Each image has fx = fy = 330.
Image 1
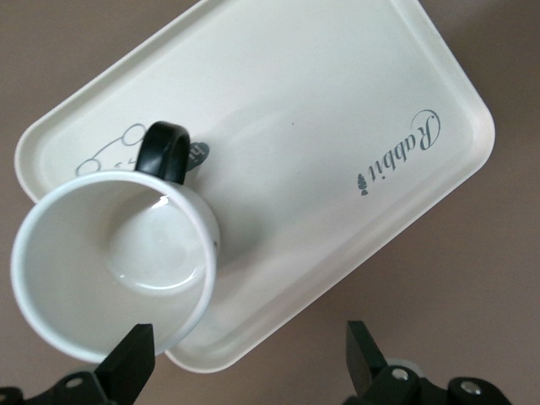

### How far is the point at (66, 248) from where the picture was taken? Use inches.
approx. 7.1 inches

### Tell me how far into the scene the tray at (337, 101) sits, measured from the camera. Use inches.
approx. 9.8 inches

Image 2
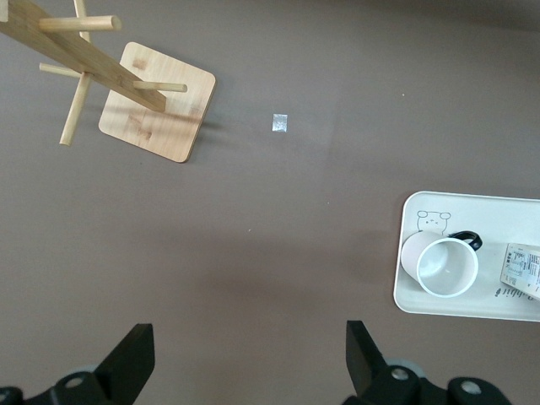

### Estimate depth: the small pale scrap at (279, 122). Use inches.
approx. 22.0 inches

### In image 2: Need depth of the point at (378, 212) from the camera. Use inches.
approx. 22.6 inches

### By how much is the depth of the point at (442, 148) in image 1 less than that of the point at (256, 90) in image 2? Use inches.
11.7 inches

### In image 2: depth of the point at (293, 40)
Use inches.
approx. 21.5 inches

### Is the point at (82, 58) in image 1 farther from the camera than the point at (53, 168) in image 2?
no

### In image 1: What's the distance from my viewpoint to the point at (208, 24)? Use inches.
approx. 9.4 inches

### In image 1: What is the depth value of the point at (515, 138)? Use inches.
approx. 10.4 inches

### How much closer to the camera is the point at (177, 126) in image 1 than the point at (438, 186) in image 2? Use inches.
15.2 inches

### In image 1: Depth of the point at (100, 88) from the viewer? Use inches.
approx. 9.1 inches

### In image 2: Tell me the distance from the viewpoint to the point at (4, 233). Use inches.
approx. 22.8 inches

